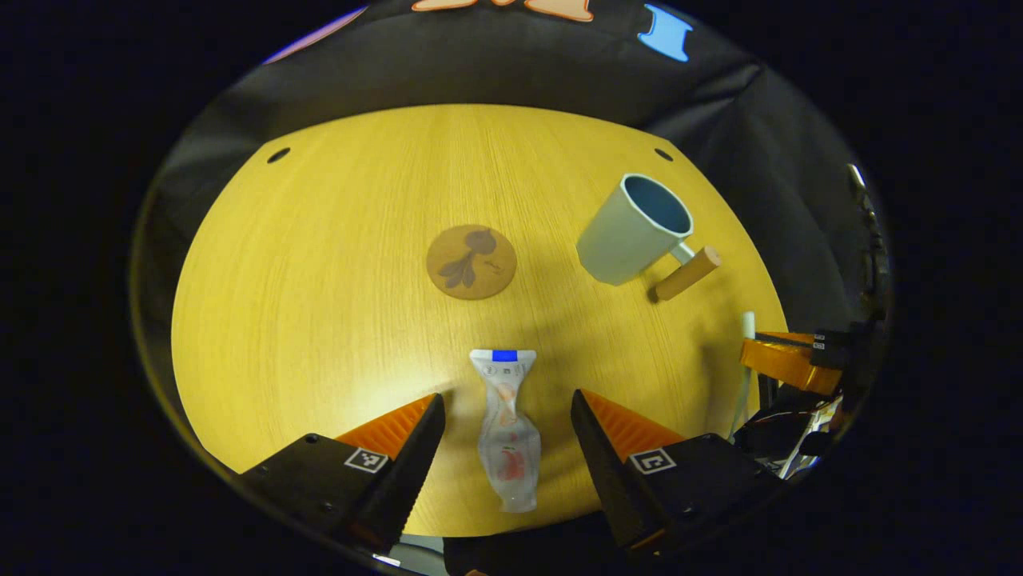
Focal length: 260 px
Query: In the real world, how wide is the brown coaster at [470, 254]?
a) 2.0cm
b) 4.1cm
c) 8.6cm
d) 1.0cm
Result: c) 8.6cm
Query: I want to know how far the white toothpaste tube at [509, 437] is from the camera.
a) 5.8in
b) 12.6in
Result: a) 5.8in
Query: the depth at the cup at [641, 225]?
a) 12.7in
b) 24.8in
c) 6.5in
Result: c) 6.5in
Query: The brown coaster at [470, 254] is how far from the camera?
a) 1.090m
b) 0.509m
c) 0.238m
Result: c) 0.238m
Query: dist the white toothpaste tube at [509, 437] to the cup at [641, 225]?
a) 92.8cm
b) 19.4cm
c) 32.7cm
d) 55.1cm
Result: b) 19.4cm
